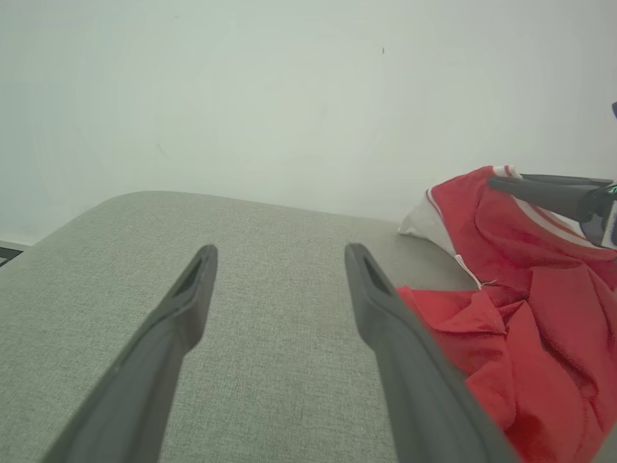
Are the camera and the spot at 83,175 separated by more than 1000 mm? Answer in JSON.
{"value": false}
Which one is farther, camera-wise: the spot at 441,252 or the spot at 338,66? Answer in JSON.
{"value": "spot at 338,66"}
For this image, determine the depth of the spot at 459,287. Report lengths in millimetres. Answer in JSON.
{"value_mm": 349}
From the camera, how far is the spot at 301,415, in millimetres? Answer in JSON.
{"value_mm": 204}
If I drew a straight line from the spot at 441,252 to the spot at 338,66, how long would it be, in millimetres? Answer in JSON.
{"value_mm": 368}
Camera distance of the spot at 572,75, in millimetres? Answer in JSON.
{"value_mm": 567}
